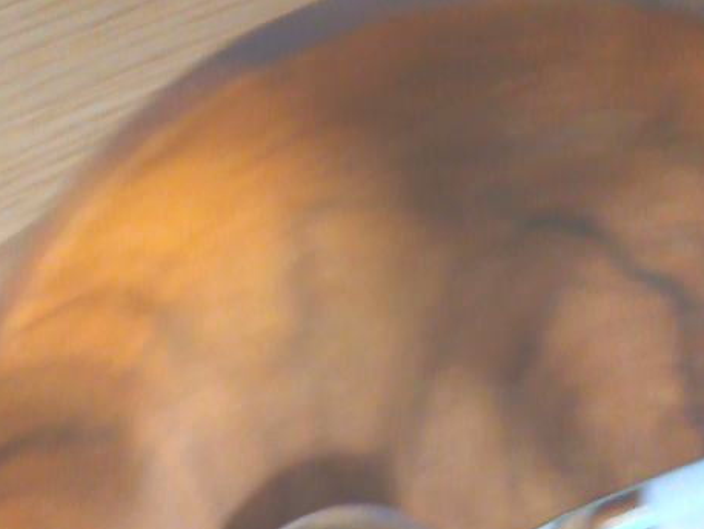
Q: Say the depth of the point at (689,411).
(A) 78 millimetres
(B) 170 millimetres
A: B
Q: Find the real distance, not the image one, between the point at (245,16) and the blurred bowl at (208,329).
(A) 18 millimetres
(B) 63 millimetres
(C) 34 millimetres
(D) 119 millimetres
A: B
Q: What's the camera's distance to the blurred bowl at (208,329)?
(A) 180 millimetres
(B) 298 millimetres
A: A
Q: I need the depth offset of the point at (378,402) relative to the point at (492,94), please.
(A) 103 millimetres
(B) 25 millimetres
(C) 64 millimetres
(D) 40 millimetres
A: B
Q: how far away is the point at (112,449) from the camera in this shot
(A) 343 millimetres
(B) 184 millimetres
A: B
